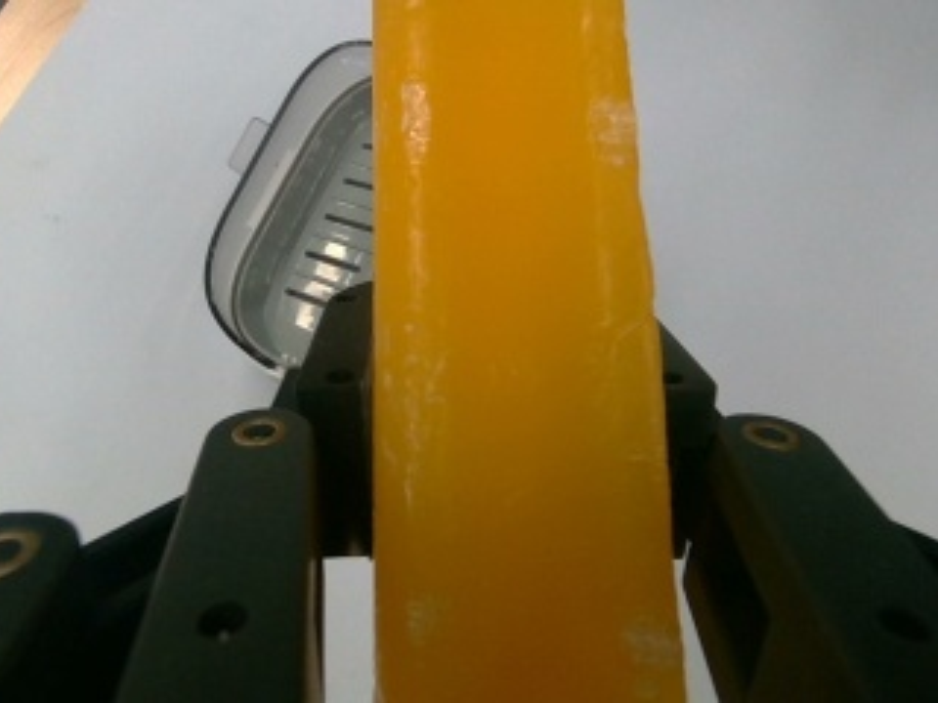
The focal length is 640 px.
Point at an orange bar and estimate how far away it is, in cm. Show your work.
Position in the image: (529, 613)
Edges: (376, 351), (658, 351)
Size in pixels = 658 - 376 = 282 px
Real size ≈ 3.3 cm
Depth = focal length × real size / size in pixels = 640 × 3.3 / 282 = 7.5 cm
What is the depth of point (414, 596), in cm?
6.9
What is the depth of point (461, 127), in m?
0.08
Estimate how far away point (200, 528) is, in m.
0.06
